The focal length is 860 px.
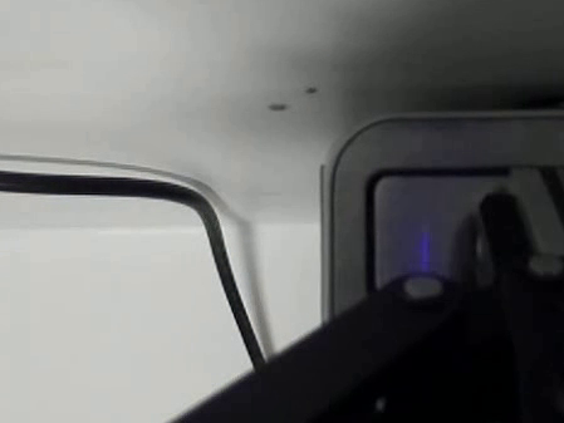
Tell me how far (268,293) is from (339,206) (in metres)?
0.314

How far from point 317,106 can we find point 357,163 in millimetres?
57

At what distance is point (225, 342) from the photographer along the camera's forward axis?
0.490 m

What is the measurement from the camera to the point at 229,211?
0.430 metres

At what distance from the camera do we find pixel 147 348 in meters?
0.494

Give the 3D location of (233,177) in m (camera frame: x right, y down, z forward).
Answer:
(-0.018, -0.014, 0.337)

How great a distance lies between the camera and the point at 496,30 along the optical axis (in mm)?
167

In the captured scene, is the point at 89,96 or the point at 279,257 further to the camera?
the point at 279,257

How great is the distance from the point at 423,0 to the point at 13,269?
0.402 m

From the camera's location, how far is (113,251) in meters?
0.501

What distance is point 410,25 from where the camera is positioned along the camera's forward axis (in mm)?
165

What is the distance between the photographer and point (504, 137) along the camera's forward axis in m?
0.173

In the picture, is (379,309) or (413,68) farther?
(413,68)

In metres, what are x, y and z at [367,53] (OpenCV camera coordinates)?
(0.018, -0.034, 0.181)

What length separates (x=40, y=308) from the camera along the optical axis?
0.503 meters

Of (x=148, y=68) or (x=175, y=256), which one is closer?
(x=148, y=68)

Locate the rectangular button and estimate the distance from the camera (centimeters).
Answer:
(428, 222), 17.3 centimeters

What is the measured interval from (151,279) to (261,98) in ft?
0.958
